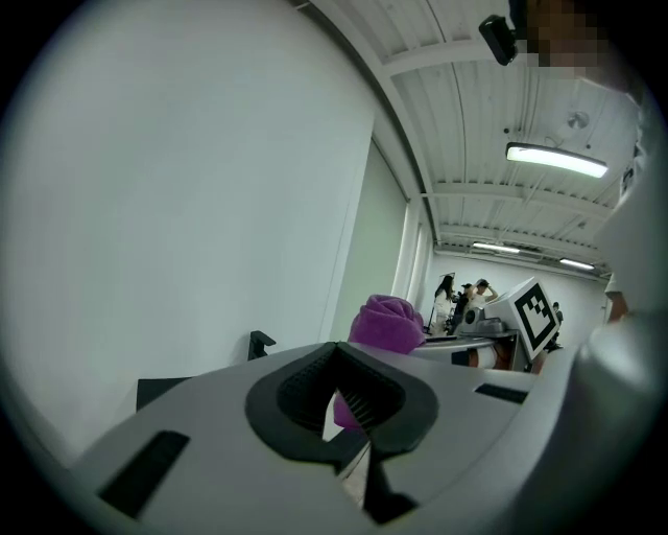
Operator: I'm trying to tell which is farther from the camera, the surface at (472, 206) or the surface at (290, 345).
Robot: surface at (472, 206)
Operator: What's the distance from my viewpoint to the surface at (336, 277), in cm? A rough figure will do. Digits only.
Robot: 89
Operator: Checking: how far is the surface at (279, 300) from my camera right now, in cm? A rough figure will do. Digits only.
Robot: 62
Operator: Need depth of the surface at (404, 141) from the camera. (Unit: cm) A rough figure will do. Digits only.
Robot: 157
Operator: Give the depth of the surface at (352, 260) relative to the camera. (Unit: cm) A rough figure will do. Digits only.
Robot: 130
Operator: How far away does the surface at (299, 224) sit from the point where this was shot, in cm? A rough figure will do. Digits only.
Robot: 65
